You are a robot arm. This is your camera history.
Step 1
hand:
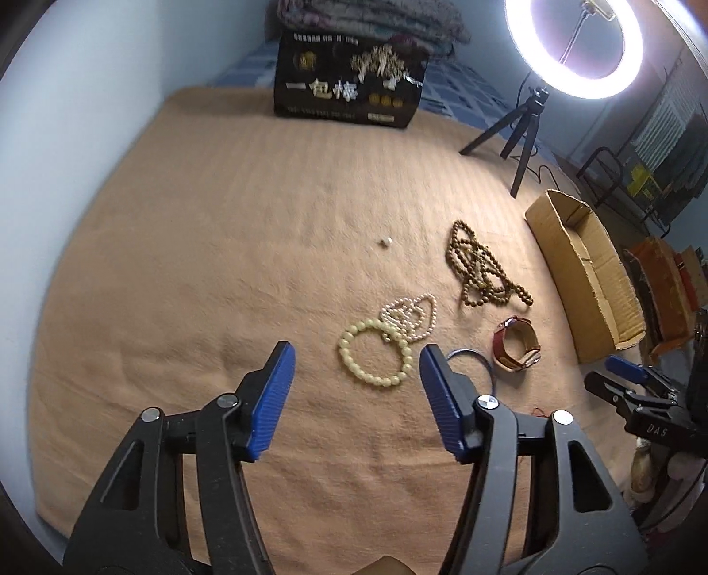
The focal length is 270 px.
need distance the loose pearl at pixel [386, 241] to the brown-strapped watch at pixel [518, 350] Approximately 7 inches.
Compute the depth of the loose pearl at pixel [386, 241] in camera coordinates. Approximately 11 inches.
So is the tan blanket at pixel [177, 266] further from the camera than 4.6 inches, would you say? Yes.
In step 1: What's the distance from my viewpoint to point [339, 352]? Approximately 9 inches.
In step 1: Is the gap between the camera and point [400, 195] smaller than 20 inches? Yes.
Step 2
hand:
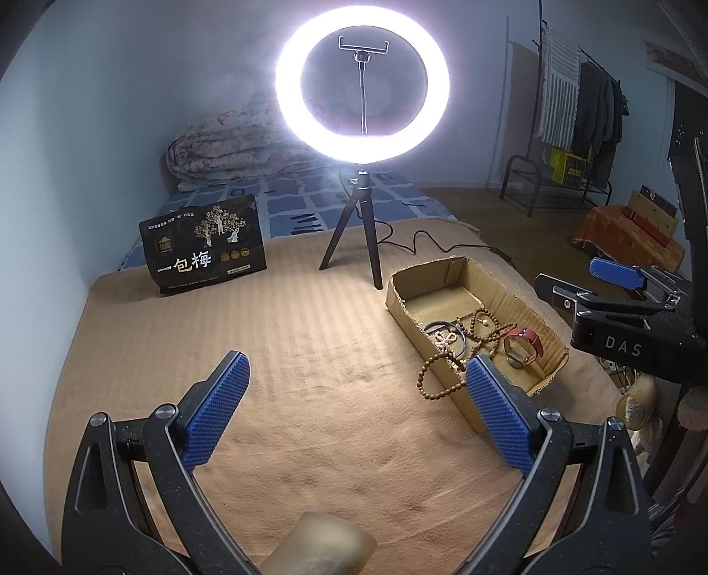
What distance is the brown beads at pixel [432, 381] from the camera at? Approximately 13 inches.
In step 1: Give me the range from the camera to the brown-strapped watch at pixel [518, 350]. Approximately 10 inches.
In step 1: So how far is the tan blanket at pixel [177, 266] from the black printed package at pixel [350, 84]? Approximately 14 inches.
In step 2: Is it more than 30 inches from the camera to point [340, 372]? No.
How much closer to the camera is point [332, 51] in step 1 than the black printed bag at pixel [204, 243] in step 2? 6 inches.
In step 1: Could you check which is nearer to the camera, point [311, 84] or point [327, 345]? Point [327, 345].
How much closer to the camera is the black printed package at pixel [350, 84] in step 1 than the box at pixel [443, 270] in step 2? 4 inches.
